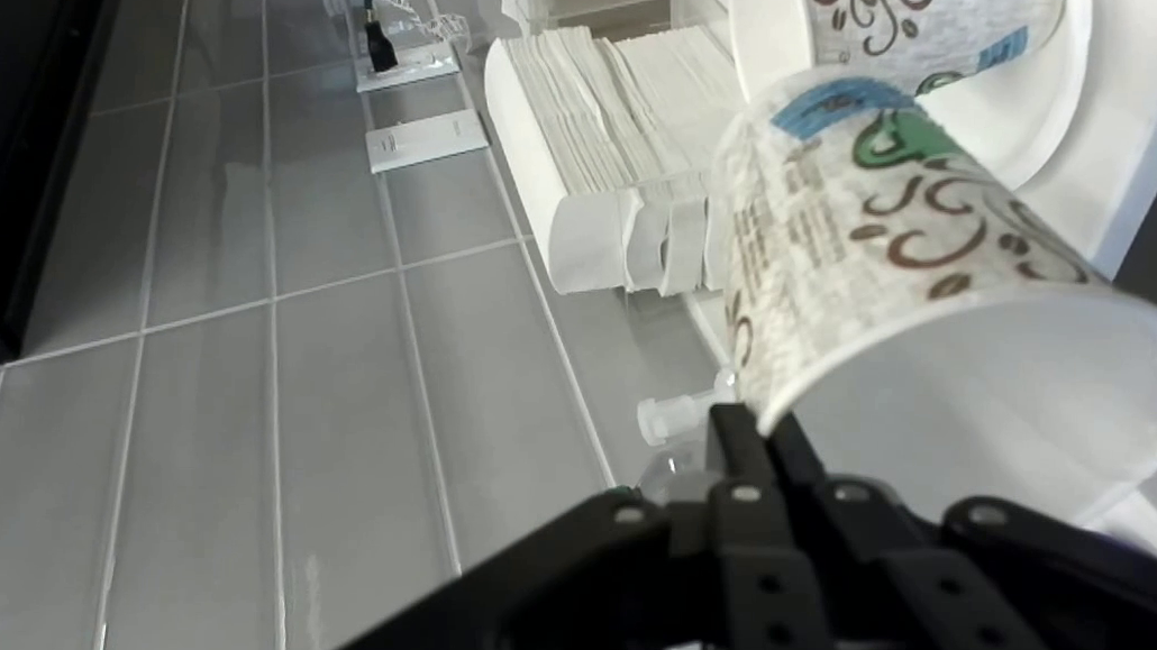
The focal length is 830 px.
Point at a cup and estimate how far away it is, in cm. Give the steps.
Position in the image: (977, 376)
Edges: (714, 163), (1116, 501)
Size in the image = √((1116 − 714)² + (501 − 163)²) = 525 px
Physical size ≈ 12.7 cm
Distance = focal length × physical size ÷ size in the image = 830 × 12.7 ÷ 525 = 20.1 cm
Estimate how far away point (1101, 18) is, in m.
0.312
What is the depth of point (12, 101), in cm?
76.2
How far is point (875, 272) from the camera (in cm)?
14.8
